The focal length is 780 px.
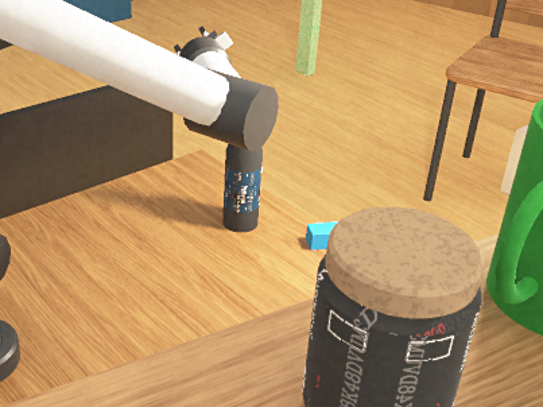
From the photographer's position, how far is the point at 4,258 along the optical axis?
913 millimetres

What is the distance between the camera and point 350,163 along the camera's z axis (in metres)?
2.844

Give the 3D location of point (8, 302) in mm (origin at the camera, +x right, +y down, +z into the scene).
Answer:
(-381, 144, 1104)

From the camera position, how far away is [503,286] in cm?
41.7

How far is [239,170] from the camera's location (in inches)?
48.74

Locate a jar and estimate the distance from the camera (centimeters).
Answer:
(391, 329), 32.4 centimeters

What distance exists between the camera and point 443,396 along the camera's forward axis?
1.158 ft

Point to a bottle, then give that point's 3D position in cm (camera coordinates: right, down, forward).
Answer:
[241, 189], at (-4.9, -2.3, 125.5)

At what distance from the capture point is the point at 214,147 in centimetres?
288.1

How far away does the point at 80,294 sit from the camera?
3.713 ft

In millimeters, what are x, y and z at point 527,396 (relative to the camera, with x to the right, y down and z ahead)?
(131, 100, 411)

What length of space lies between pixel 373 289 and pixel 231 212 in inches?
38.21

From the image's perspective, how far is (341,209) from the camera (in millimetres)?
2574
